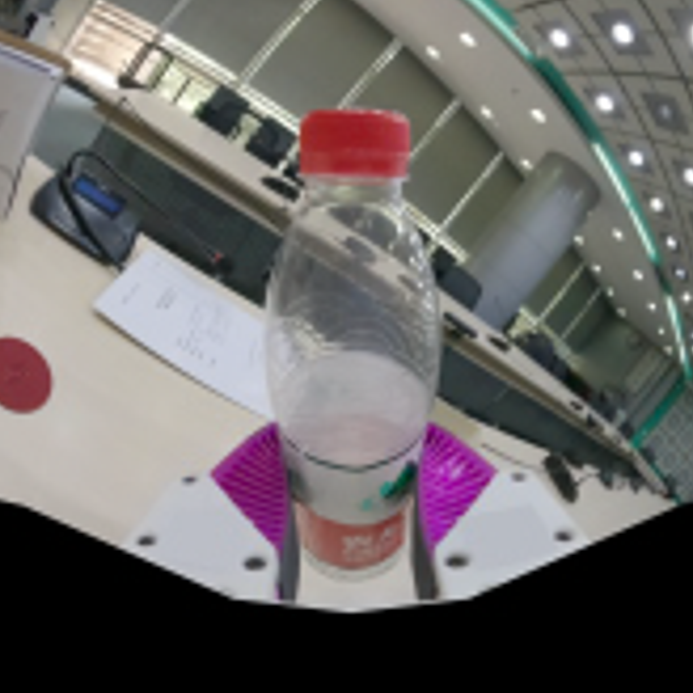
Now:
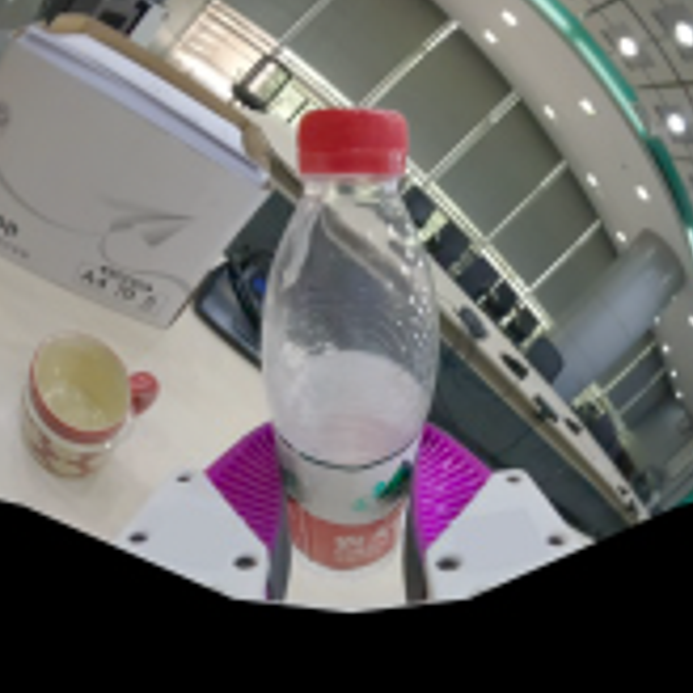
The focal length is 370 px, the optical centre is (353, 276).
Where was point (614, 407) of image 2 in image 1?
[556, 334]
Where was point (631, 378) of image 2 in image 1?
[566, 302]
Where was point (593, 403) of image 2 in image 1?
[532, 332]
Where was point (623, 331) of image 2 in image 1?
[540, 251]
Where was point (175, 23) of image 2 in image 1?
[62, 29]
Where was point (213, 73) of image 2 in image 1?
[100, 71]
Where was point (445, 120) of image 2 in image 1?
[329, 76]
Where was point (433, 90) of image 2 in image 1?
[313, 49]
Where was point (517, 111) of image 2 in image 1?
[401, 57]
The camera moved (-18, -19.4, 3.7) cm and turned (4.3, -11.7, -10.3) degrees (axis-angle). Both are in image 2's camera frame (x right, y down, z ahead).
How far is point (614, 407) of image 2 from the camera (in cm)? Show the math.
Match in image 1: (556, 334)
Lens distortion: too large to triangulate
Depth by eye ~ 610.1 cm
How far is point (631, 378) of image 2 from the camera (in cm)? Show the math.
Match in image 1: (566, 302)
Lens distortion: too large to triangulate
Depth by eye ~ 582.1 cm
